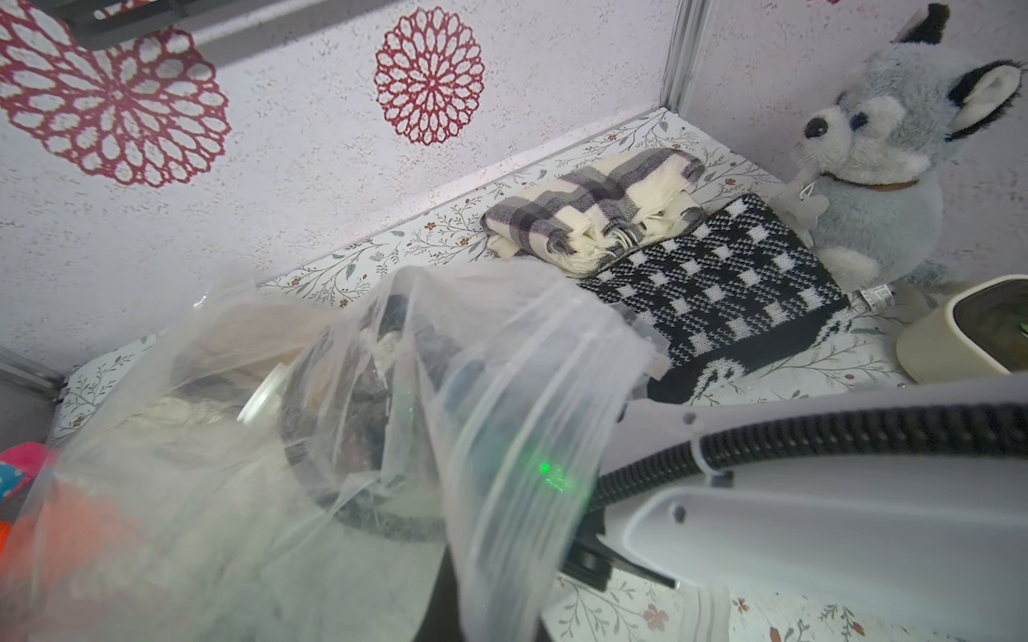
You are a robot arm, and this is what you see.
What length does the plaid scarf at <597, 212> have? Answer: That's around 28.0 centimeters.
The plaid scarf at <597, 212> is how far from the camera? Answer: I'd say 47.1 centimeters.
